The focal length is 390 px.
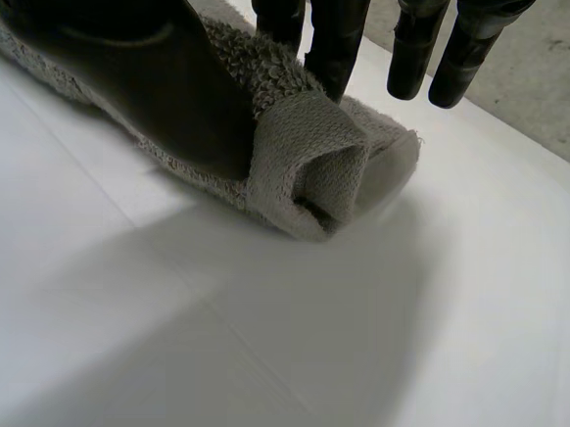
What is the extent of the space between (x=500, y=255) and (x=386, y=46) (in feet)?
1.307

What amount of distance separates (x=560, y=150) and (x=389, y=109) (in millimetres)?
256

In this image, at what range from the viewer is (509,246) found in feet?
1.075

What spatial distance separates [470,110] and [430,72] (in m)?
0.097

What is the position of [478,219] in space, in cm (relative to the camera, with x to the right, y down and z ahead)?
(17.0, 0.6, 33.7)

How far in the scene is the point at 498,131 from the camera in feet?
1.567

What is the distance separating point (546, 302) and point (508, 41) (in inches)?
14.37

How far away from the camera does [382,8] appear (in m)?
0.576

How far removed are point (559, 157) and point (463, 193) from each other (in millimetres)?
240

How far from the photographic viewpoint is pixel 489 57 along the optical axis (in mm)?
512

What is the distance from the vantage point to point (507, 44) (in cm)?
49.6

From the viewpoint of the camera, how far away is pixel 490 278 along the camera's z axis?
11.59 inches

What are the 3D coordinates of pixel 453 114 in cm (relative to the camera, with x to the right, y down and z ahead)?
(20.8, -12.3, 47.0)

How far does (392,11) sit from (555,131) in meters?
0.285

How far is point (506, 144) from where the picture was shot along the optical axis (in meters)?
0.460

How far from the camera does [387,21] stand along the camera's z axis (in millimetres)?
577

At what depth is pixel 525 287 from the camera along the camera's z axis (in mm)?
301

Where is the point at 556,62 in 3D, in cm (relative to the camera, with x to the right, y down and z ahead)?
(33.9, -18.9, 47.2)
